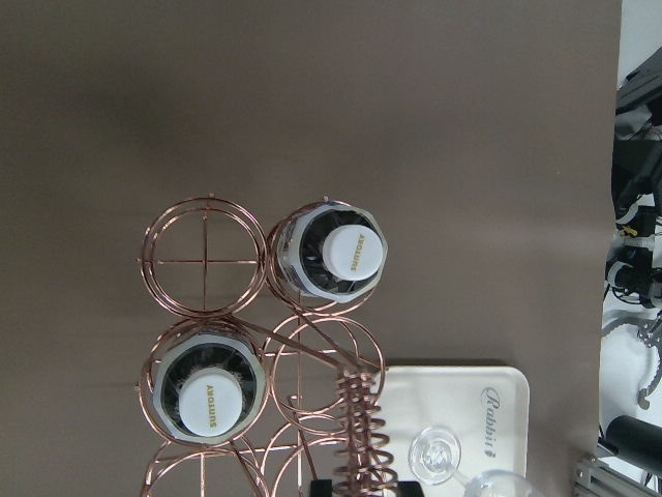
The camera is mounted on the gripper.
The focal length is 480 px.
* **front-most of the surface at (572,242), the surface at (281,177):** the surface at (281,177)
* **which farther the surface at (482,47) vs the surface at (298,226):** the surface at (482,47)
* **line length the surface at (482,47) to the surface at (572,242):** 0.283 m
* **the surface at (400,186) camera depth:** 0.582 m
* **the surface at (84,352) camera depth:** 0.487 m
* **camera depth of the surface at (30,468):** 0.472 m
